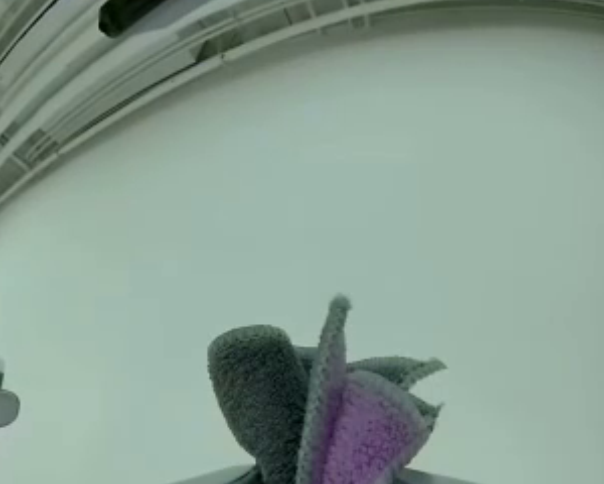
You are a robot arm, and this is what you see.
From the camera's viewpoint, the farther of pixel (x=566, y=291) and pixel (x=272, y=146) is pixel (x=272, y=146).
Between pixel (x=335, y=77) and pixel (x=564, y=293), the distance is 0.998 m.
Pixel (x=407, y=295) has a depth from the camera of 0.559 m.
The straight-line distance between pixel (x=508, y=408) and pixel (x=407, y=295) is 0.275 m.
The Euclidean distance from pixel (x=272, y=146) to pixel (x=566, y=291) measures 0.866 m.
